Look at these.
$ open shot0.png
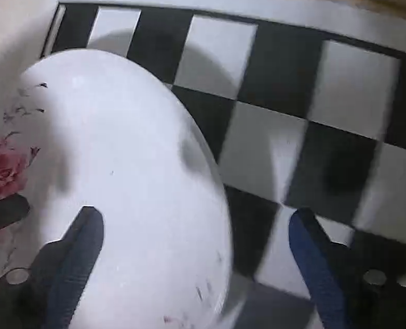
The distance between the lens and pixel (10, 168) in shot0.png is 23 centimeters.
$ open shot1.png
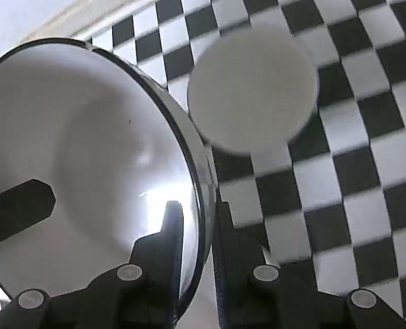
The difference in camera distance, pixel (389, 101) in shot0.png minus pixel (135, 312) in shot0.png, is -5 centimeters.
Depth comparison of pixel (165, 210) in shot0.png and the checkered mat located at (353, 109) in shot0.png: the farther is pixel (165, 210) in shot0.png.
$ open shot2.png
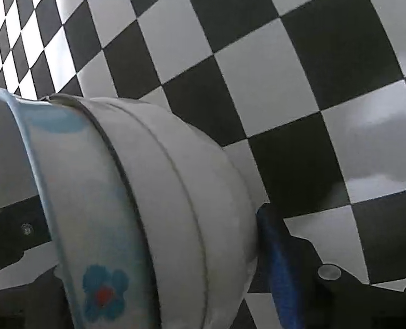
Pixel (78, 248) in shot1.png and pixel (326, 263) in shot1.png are 22 centimeters apart.
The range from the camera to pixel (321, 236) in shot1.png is 29 centimeters.
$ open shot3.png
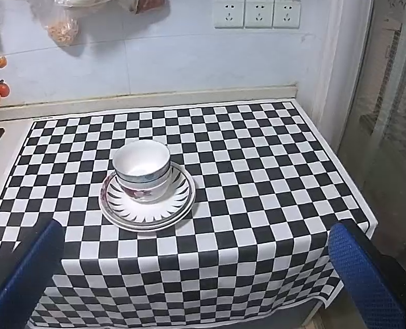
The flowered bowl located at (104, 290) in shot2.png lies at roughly 7 centimeters from the camera.
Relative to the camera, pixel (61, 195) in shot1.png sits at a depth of 17 centimeters.
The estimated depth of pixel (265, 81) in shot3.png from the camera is 106 centimeters.
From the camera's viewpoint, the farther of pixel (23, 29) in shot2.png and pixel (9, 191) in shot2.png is pixel (23, 29) in shot2.png.
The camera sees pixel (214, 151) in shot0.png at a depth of 19 centimeters.
